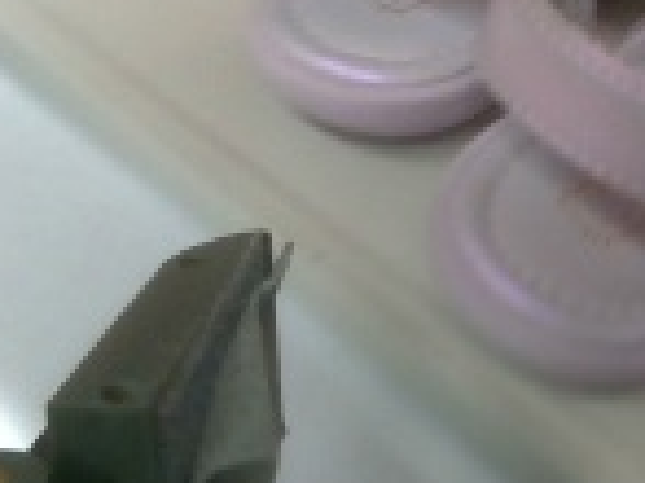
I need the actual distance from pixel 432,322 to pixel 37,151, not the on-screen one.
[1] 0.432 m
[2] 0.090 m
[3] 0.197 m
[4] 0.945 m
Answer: 2
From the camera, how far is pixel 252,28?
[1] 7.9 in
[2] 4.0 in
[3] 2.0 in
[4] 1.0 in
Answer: 1
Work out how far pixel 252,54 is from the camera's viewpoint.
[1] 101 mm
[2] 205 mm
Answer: 2
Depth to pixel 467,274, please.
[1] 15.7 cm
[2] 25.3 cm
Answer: 1
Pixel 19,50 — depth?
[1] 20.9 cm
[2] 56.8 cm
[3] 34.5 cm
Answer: 1
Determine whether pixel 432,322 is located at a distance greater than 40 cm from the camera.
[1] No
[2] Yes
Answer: 1
